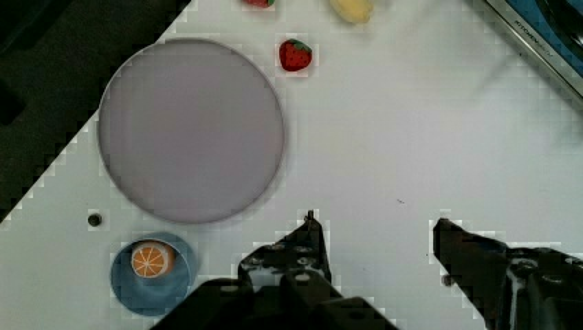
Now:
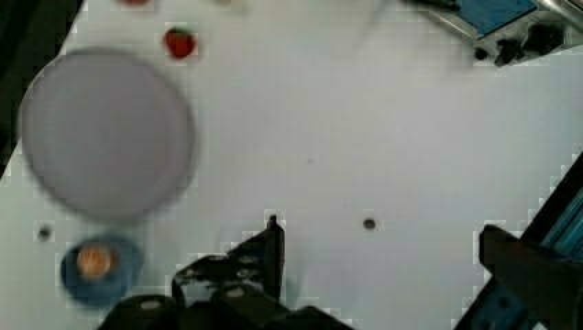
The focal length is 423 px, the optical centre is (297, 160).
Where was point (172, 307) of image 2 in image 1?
on the gripper
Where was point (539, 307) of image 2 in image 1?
on the gripper
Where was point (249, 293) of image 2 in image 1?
on the gripper
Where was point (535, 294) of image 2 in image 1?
on the gripper
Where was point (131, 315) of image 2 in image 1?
on the gripper
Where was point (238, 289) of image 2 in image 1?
on the gripper
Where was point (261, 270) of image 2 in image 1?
on the gripper
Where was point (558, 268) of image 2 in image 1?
on the gripper
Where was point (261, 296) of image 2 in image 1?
on the gripper
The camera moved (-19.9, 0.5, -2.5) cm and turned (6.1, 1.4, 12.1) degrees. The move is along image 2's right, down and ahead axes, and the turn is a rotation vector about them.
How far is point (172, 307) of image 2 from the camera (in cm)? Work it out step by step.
Same point in image 1: it moves with the camera, so can't triangulate
Depth by eye: about 9.6 cm
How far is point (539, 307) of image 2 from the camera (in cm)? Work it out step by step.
Same point in image 1: it moves with the camera, so can't triangulate
Depth by eye: about 13.1 cm
